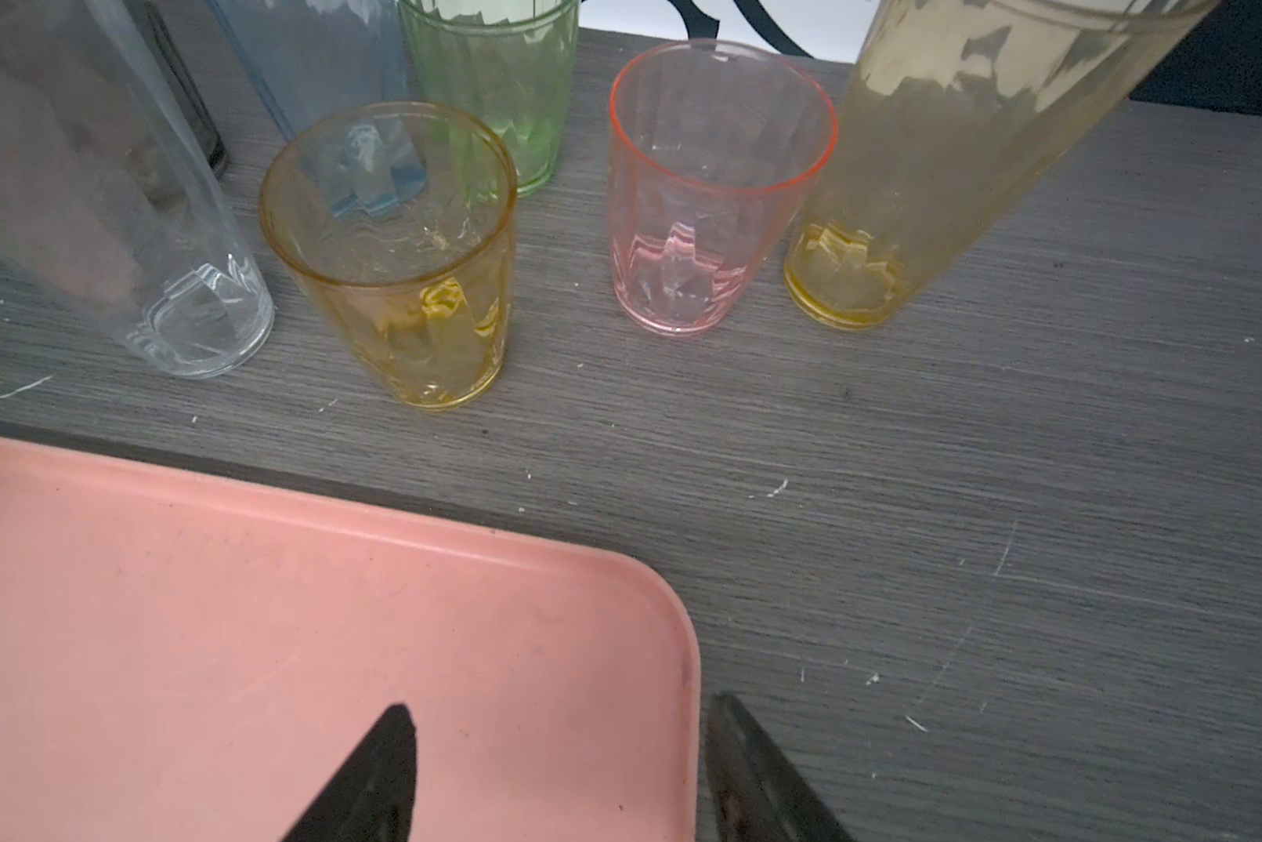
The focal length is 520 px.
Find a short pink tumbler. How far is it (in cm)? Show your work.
Position in the image: (676, 183)
Edge pixels: (607, 185), (809, 190)
Size in pixels = √((809 − 607)² + (190 − 185)²) = 202 px
Physical size ≈ 7.4 cm
Depth = focal length × physical size ÷ size in pixels = 520 × 7.4 ÷ 202 = 19.0 cm
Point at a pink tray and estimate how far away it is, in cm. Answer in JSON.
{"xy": [138, 647], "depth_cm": 19.2}
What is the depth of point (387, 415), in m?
0.24
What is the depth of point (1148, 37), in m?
0.14
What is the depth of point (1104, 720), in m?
0.19
